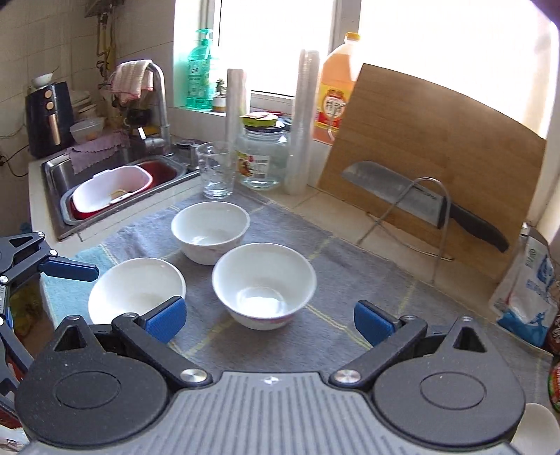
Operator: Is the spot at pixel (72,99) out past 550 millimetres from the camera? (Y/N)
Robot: Y
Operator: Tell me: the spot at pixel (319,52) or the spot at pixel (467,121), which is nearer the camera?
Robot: spot at pixel (467,121)
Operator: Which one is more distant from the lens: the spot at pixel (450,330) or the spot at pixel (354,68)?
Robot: spot at pixel (354,68)
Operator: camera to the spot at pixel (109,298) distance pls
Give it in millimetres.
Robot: 248
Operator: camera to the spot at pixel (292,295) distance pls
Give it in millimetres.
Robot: 298
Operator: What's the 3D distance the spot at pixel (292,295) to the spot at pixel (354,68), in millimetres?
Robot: 420
